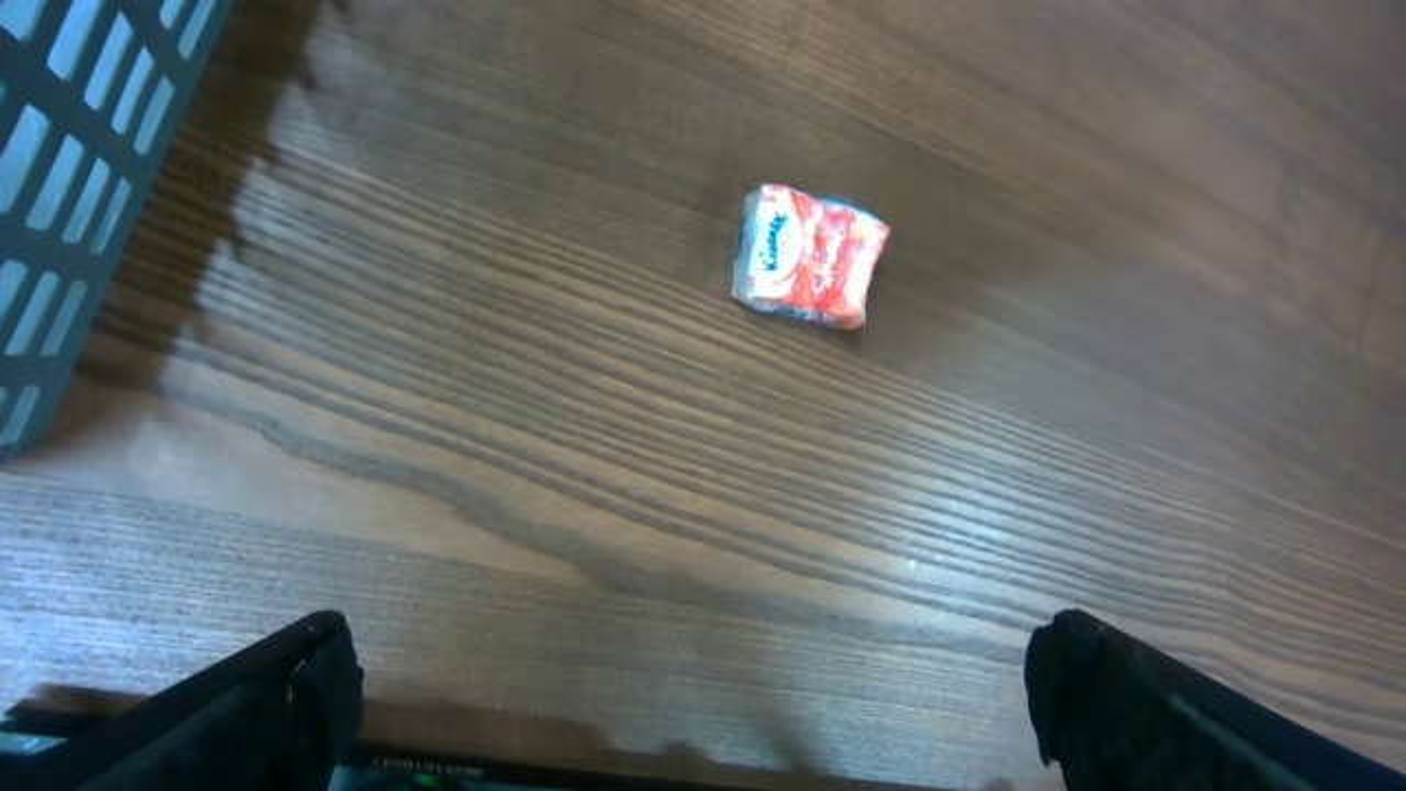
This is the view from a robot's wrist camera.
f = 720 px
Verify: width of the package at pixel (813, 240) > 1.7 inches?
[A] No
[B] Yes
B
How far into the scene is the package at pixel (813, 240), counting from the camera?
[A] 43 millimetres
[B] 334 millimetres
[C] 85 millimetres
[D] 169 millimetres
B
